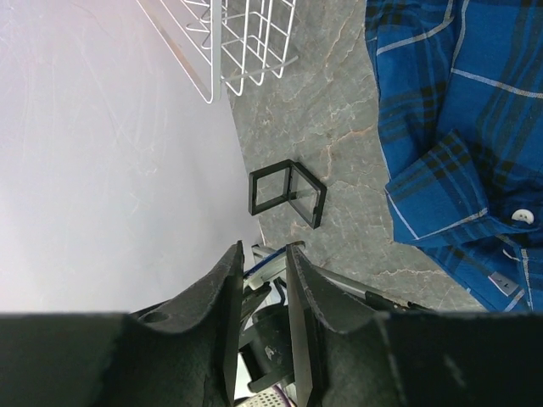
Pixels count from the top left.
Prompt: Where along the depth axis is point (449, 222), counting from the camera, in centimetres?
Response: 24.2 cm.

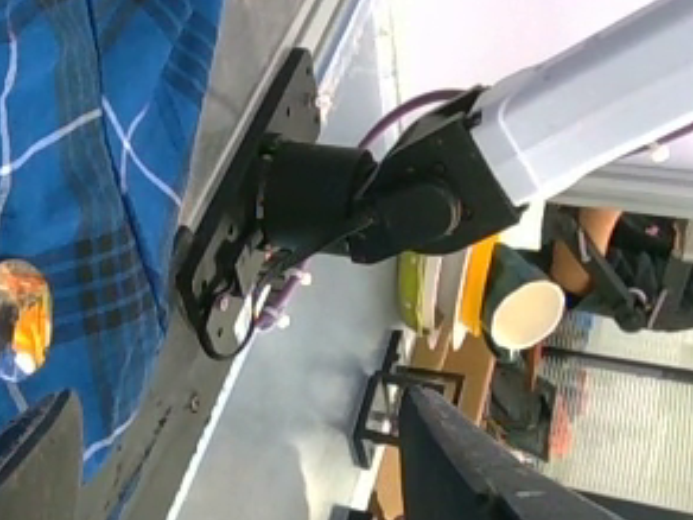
Prompt: Where along the depth axis is point (321, 302), counting from the camera, in centimetres?
Response: 72.6 cm.

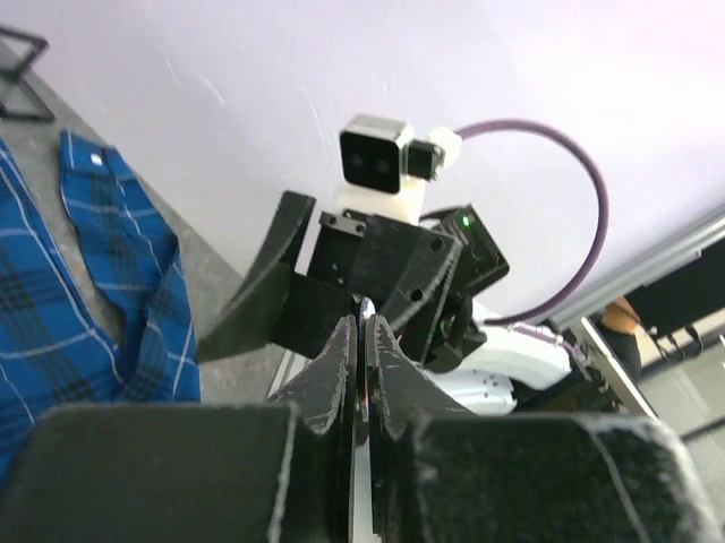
Prompt: Where along the depth axis is point (52, 278), counting from the camera, in centimetres?
Response: 44.4 cm.

